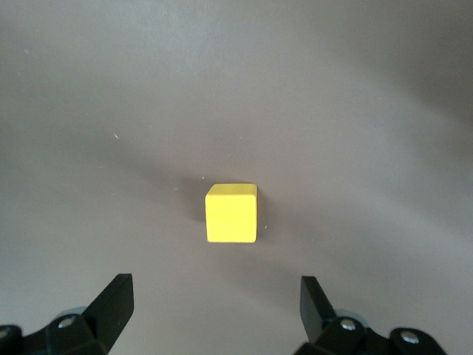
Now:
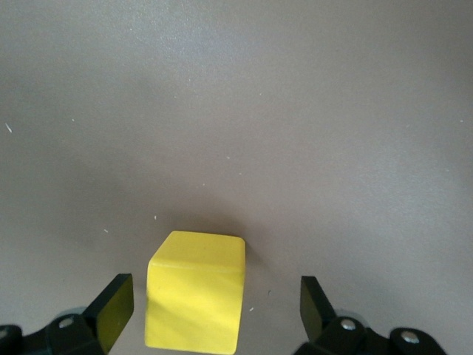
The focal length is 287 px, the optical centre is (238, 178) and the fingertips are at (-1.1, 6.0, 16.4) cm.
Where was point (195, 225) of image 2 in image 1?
[227, 179]
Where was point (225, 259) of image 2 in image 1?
[244, 192]
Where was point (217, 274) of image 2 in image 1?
[241, 198]
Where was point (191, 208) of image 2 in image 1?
[223, 169]
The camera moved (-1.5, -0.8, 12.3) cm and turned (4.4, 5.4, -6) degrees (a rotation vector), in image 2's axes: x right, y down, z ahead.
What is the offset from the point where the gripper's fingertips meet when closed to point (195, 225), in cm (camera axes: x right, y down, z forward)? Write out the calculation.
Match in image 1: (227, 179)
Lens distortion: small
With the camera's turn undone = (227, 179) rotated by (-4.4, -5.4, 6) degrees = (198, 199)
Shift in y = 199 − 225 = -26 px
Pixels from centre = 199 − 178 = 21 px
Depth = (focal length × move down − pixels from centre × move ahead) ÷ shift = (287 × (-0.8) − 21 × 12.3) ÷ (-26) = (-229.6 − 258.3) ÷ (-26) = -487.9 ÷ (-26) = 18.8 cm
Right of the camera = (x − centre x) × depth ÷ focal length = (195 − 238) × 18.8 ÷ 287 = -2.8 cm
Down from the camera = (y − centre y) × depth ÷ focal length = (225 − 178) × 18.8 ÷ 287 = 3.1 cm
From the fingertips = (right, down, depth) − fingertips = (-2.8, 3.1, 18.8) − (-1.1, 6.0, 16.4) = (-1.7, -2.9, 2.4) cm
Between the fingers? no
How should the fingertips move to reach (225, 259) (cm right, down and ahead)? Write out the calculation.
Match in image 1: (244, 192)
Lens distortion: small
With the camera's turn undone = (244, 192) rotated by (-4.4, -5.4, 6) degrees = (214, 213)
Shift in y = 213 − 259 = -46 px
Pixels from centre = 213 − 178 = 35 px
Depth = (focal length × move down − pixels from centre × move ahead) ÷ shift = (287 × (-0.8) − 35 × 12.3) ÷ (-46) = (-229.6 − 430.5) ÷ (-46) = -660.1 ÷ (-46) = 14.3 cm
Right of the camera = (x − centre x) × depth ÷ focal length = (225 − 238) × 14.3 ÷ 287 = -0.6 cm
Down from the camera = (y − centre y) × depth ÷ focal length = (259 − 178) × 14.3 ÷ 287 = 4.0 cm
From the fingertips = (right, down, depth) − fingertips = (-0.6, 4.0, 14.3) − (-1.1, 6.0, 16.4) = (0.5, -2.0, -2.1) cm
Between the fingers? no
